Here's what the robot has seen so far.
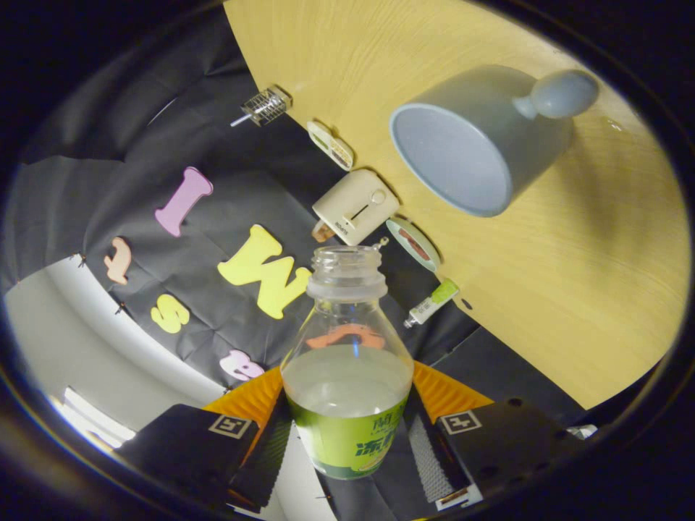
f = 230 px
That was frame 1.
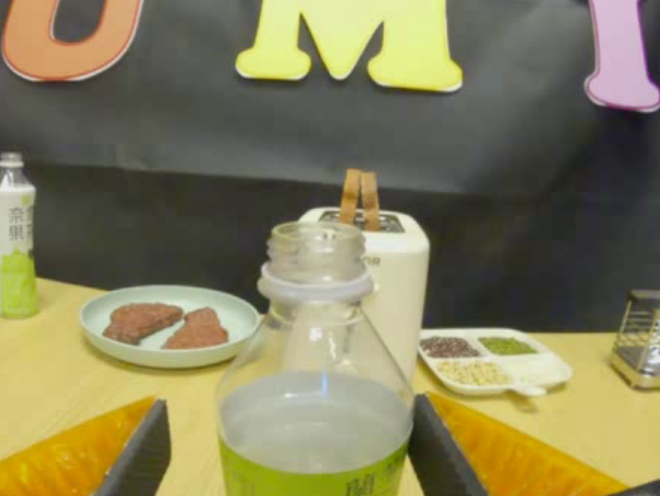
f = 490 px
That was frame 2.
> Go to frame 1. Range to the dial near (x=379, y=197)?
roughly 483 mm
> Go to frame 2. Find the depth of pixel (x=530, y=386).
roughly 444 mm
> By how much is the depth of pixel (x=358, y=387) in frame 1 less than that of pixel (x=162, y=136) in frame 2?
599 mm
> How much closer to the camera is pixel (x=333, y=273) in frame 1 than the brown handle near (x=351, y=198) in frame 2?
397 mm
